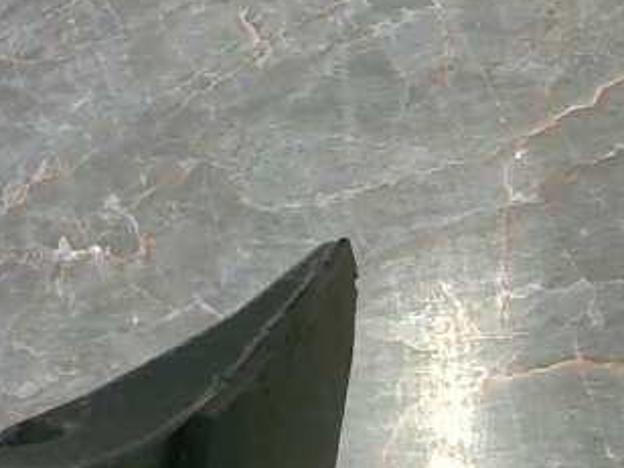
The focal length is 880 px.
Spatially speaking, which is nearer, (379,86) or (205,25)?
(379,86)

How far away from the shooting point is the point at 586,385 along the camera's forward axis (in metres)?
0.30

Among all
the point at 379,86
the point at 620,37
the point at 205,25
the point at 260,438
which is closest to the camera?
the point at 260,438

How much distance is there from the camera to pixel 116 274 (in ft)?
1.18

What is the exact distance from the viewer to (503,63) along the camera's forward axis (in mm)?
318

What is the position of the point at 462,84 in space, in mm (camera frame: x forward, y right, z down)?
(322, 56, -56)

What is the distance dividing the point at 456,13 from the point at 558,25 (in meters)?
0.04

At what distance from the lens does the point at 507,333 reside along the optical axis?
31.4 centimetres

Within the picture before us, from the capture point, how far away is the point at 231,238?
34.7cm

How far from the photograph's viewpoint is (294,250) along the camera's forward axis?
339 millimetres

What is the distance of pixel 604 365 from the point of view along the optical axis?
0.30m

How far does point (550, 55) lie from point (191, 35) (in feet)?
0.46

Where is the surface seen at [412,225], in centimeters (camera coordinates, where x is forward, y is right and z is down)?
(32.6, 3.8, -0.3)

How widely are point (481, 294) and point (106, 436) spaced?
9.89 inches

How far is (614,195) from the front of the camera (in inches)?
11.96

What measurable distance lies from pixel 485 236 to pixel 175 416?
0.25m

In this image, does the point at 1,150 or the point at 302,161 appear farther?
the point at 1,150

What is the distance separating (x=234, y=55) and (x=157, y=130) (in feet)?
0.14

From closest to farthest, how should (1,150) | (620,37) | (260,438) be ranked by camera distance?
(260,438) < (620,37) < (1,150)

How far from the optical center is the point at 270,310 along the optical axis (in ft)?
0.38

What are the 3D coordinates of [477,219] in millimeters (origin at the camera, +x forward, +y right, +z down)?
(319, 61, -5)
